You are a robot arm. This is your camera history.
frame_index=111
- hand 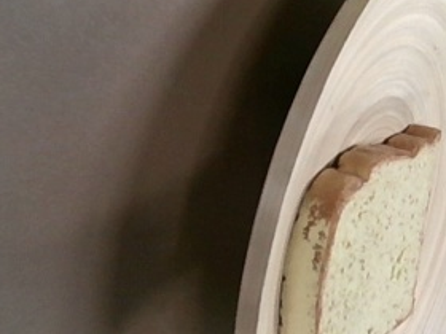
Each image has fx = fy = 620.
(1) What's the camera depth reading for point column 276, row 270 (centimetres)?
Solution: 21.1 cm
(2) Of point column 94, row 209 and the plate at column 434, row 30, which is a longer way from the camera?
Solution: The plate at column 434, row 30
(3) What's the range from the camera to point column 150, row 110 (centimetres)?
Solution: 20.4 cm
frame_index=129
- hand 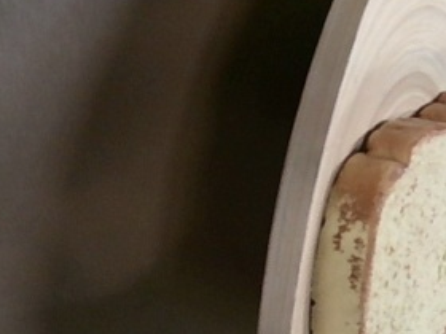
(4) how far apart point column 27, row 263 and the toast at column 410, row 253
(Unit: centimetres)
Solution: 12.7 cm
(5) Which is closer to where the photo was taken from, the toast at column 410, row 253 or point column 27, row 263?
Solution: Point column 27, row 263
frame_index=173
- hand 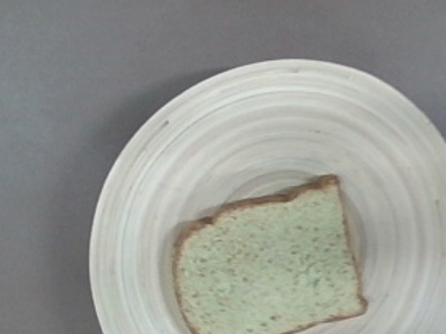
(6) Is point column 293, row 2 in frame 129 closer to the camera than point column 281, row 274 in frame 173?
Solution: Yes
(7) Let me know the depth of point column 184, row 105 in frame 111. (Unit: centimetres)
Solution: 21.5 cm
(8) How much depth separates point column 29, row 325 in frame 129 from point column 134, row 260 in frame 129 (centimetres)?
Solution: 2.2 cm
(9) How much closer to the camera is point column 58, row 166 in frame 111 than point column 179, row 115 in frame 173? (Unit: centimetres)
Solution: 27.0 cm
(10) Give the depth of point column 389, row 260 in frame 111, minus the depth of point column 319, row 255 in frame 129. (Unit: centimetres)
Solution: 12.5 cm
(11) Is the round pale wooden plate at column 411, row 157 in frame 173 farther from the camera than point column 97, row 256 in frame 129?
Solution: Yes
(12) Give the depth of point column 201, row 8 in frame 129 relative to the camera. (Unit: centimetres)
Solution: 16.9 cm
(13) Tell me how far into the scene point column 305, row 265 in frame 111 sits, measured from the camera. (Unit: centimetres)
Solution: 23.7 cm
